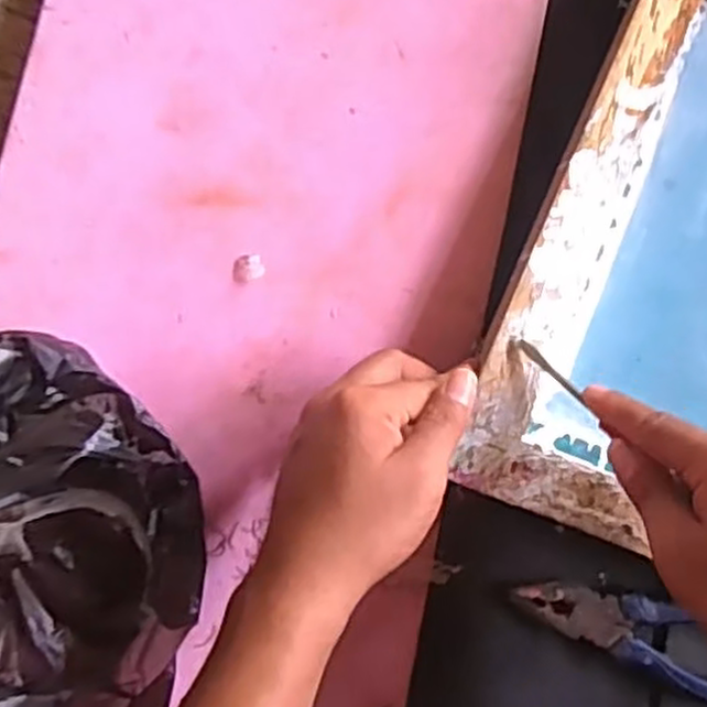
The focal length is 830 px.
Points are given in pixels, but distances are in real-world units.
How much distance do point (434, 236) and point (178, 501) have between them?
199 millimetres

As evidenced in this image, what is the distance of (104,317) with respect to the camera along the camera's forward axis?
48.3 cm

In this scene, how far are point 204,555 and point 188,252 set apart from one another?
16.4 cm

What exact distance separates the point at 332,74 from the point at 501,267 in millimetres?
149

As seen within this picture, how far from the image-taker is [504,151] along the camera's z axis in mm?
476

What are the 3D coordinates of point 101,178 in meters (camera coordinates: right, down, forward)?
(-0.132, -0.099, 0.484)

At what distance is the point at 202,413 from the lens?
0.49 meters

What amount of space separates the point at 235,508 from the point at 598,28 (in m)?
0.35

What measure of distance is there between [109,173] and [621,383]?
31.6 centimetres

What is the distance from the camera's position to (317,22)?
47.9 centimetres

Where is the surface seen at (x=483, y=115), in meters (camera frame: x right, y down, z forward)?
(0.080, -0.143, 0.476)

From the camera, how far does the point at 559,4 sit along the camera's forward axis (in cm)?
47.0

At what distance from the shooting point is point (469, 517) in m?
0.49

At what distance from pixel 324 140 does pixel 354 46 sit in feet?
0.19

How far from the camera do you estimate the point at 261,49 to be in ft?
1.57

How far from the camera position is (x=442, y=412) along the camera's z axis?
1.337 feet

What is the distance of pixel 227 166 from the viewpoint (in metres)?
0.49

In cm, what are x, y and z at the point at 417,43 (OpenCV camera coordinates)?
(4.1, -18.5, 47.8)
